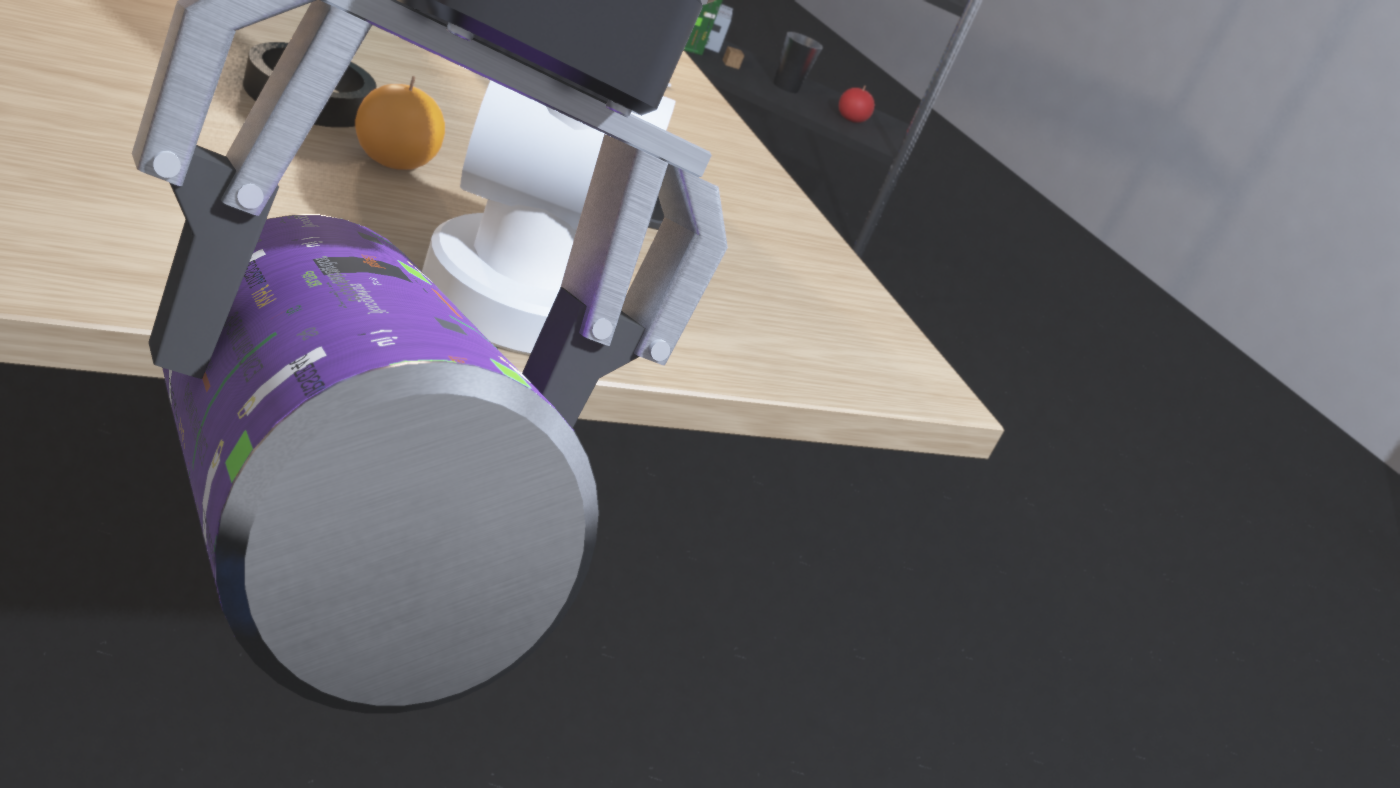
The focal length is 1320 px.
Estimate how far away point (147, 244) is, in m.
0.757
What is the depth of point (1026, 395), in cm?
259.7
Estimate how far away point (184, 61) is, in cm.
23.0
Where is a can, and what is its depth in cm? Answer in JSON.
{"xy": [377, 479], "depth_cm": 21.5}
